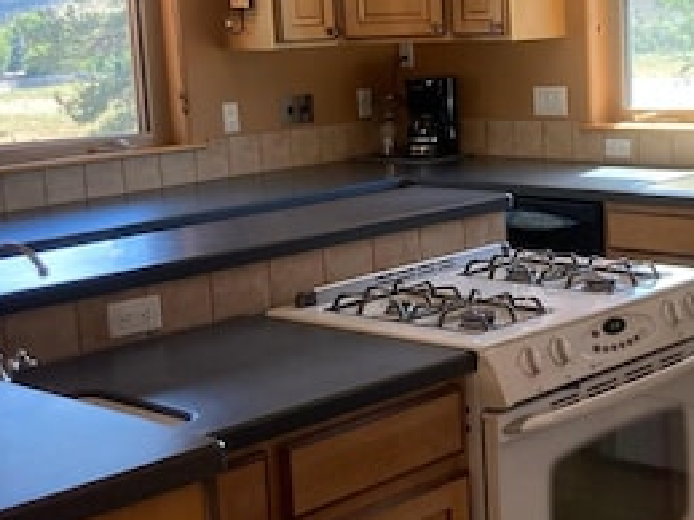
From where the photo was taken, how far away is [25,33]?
15.4 feet

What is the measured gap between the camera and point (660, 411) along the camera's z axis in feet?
9.19

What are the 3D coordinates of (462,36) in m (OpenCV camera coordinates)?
(0.43, -0.83, 5.10)

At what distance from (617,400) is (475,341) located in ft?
1.16

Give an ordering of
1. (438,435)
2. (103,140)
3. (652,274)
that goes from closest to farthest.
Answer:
(438,435), (652,274), (103,140)

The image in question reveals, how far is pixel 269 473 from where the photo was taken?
2257 millimetres

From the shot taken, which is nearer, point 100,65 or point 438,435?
point 438,435

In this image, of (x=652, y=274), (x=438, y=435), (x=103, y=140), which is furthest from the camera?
(x=103, y=140)

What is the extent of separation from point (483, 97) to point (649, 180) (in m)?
1.20

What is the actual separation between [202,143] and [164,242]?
2.09m

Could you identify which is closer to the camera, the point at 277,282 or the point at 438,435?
the point at 438,435

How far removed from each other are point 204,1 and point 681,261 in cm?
201

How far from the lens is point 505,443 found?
8.20 feet

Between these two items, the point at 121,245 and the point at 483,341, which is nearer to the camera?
the point at 483,341

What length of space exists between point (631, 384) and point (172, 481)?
136cm

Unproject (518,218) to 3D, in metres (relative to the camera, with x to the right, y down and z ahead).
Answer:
(0.57, -0.14, 4.61)

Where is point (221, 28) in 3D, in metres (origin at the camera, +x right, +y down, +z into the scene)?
(-0.45, -0.84, 5.11)

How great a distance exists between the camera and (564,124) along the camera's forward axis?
5218 millimetres

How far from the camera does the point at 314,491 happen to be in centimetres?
231

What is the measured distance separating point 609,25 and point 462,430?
2.92 m

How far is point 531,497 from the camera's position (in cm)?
254

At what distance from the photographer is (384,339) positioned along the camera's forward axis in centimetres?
263

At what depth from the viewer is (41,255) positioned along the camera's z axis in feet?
9.60
